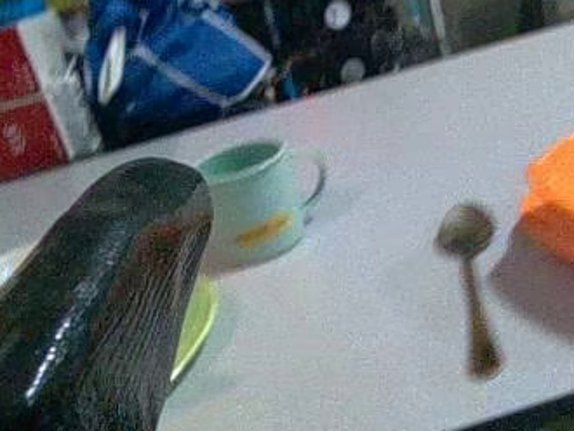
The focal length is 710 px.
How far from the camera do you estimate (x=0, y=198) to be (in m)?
0.920

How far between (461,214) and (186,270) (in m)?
0.443

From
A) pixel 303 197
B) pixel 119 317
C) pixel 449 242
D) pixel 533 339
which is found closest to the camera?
pixel 119 317

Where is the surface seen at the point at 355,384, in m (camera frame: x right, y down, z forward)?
(0.038, 0.091, 0.394)

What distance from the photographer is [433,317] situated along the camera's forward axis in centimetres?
42.3

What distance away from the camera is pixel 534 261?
1.429 feet

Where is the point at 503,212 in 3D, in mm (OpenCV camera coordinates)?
(157, -2, 502)

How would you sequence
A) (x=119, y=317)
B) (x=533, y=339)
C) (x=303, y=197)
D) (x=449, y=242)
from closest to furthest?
1. (x=119, y=317)
2. (x=533, y=339)
3. (x=449, y=242)
4. (x=303, y=197)

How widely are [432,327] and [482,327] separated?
0.030 metres

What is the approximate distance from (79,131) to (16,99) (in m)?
0.091

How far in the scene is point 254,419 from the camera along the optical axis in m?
0.395

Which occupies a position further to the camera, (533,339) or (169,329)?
(533,339)

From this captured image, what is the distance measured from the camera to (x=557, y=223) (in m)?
0.405

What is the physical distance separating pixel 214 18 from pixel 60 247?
1.049 meters

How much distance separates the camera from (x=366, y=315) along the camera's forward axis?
447 mm

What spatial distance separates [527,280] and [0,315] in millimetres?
395

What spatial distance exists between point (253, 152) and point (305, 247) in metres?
0.089

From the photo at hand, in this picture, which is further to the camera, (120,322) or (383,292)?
(383,292)

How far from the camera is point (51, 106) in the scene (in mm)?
997

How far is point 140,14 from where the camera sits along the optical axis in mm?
1054

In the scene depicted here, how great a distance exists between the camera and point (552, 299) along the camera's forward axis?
39.9 centimetres

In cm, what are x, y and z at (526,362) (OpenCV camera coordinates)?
(12.3, 7.5, 36.3)
